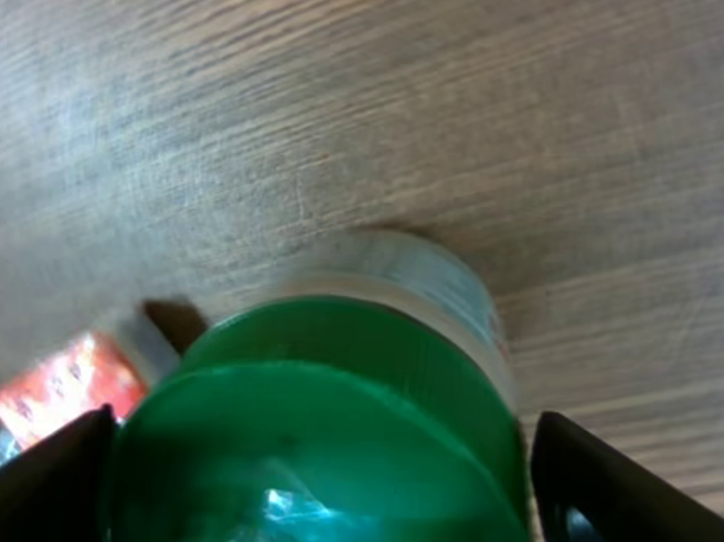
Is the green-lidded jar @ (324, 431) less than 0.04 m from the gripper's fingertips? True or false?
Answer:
true
